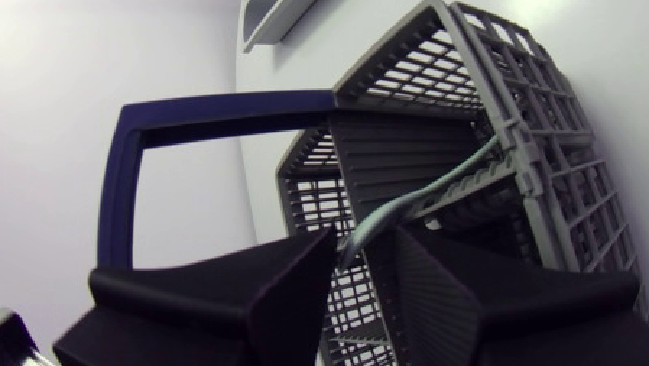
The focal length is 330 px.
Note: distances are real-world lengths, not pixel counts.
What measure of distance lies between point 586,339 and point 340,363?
161 mm

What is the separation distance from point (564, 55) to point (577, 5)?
0.03m

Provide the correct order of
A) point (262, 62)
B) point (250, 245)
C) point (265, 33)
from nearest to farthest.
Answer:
point (265, 33)
point (262, 62)
point (250, 245)

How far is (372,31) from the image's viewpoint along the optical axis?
0.29 meters

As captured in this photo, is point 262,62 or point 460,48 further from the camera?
point 262,62

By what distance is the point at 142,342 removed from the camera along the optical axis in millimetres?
39

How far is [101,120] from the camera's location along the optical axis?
1.945 feet

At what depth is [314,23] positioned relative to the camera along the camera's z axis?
391 millimetres

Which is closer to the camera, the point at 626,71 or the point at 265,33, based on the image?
the point at 626,71

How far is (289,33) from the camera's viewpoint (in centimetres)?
45.9

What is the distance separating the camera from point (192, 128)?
0.357 feet

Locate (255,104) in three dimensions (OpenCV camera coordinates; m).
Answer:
(-0.026, -0.029, 0.118)

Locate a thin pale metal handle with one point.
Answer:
[451,175]

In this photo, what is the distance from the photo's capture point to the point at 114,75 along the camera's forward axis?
635mm

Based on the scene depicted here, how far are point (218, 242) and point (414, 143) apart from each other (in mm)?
564

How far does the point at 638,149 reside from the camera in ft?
0.36

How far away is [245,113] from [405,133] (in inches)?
3.11

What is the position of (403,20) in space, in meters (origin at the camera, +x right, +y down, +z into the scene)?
(0.026, -0.054, 0.098)
